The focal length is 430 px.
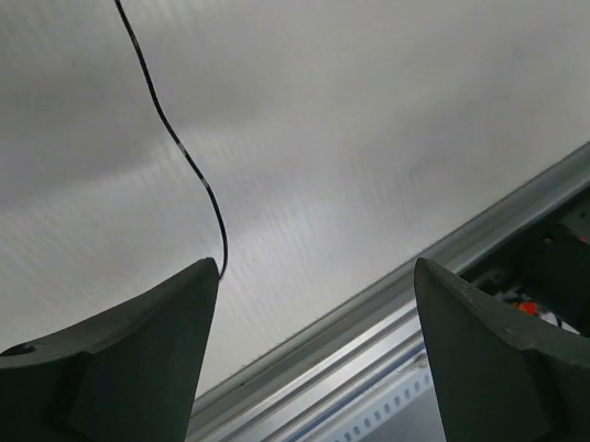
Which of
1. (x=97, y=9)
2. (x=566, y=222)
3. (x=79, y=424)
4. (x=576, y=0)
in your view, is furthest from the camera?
(x=566, y=222)

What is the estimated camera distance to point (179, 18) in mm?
163

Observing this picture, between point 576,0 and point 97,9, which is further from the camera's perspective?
point 576,0

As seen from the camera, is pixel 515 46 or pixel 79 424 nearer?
pixel 79 424

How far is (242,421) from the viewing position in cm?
29.5

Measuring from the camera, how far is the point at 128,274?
20.5 cm

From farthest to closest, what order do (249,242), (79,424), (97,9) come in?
(249,242) → (97,9) → (79,424)

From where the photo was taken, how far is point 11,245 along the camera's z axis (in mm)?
176

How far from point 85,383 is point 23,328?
0.15 metres

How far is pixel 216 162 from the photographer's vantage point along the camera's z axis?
19.7cm

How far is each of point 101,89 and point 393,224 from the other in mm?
179

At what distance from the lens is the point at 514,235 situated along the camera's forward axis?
0.33m

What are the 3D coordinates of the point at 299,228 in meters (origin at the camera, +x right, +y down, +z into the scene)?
(0.003, 0.004, 0.237)

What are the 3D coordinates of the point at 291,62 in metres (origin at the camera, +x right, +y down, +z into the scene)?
(-0.002, -0.070, 0.190)

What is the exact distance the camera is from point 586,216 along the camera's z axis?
36.0cm

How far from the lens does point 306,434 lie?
0.34 m

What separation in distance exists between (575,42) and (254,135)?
22.2 centimetres

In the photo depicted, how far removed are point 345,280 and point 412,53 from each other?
14.0 cm

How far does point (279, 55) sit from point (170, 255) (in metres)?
0.11

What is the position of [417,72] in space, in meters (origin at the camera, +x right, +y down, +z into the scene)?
(0.064, -0.078, 0.222)

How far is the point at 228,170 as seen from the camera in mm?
202

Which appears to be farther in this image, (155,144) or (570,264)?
(570,264)

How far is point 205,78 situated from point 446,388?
0.14 metres
